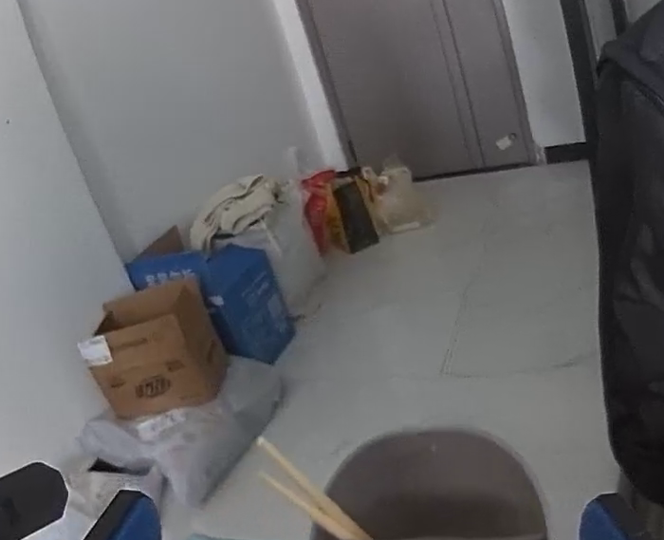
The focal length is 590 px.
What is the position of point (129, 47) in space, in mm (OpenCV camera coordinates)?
(-589, -651, 1540)

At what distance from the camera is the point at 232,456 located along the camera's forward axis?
46.68 inches

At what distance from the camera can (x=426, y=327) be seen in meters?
1.465

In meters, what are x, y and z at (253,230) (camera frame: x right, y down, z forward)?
(-0.208, -0.107, 1.546)

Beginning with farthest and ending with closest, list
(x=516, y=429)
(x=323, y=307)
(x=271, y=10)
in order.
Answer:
(x=271, y=10) > (x=323, y=307) > (x=516, y=429)

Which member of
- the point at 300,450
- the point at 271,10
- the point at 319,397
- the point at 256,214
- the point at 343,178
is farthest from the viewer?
the point at 271,10

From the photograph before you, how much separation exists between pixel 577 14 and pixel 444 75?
5.398 ft

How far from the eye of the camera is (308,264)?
1.751 metres

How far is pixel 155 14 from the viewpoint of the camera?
5.412ft

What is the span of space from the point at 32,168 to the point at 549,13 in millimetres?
1930

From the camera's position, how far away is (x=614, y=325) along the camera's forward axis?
43.3 centimetres

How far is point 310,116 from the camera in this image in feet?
8.456

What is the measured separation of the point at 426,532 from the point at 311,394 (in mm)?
1117

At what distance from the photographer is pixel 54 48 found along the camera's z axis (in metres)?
1.283

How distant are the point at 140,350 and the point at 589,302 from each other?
3.433 ft

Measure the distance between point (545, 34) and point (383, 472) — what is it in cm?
229.7

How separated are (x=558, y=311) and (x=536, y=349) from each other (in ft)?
0.515

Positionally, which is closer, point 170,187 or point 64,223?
point 64,223

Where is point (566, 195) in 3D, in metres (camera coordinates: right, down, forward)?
(0.842, -0.286, 1.989)

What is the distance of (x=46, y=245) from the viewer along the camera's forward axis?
120.8cm

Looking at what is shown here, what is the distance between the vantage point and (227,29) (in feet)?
6.628

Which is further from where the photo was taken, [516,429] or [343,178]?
[343,178]

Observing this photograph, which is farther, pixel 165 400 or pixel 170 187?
pixel 170 187
